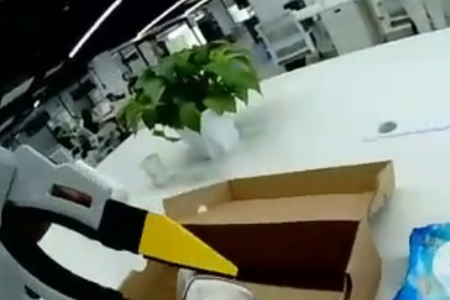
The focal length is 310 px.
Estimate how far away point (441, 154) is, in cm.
37.7
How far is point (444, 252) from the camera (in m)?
0.230
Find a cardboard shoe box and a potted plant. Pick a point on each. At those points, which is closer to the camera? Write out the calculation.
Cardboard shoe box: pixel (294, 230), depth ≈ 31.3 cm
Potted plant: pixel (190, 92), depth ≈ 71.4 cm
Comparison: 31.3 < 71.4
Answer: cardboard shoe box
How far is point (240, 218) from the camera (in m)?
0.387
